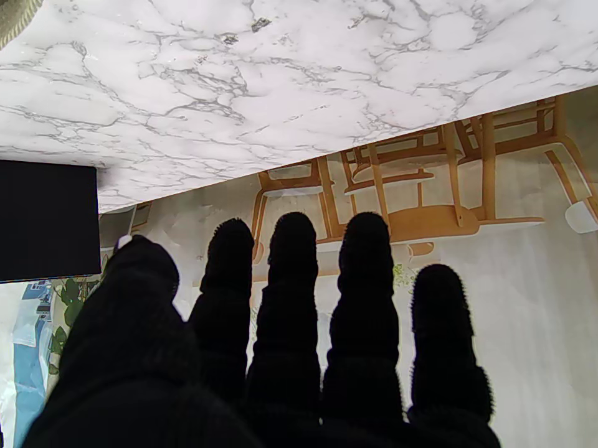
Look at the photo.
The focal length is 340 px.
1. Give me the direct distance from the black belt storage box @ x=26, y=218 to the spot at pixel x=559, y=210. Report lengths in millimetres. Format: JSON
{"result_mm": 764}
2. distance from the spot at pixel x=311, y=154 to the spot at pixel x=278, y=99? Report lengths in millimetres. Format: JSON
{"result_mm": 176}
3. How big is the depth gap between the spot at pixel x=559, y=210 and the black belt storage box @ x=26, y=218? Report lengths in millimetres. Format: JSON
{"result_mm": 169}
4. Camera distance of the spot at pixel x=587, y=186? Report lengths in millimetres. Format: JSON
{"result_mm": 559}
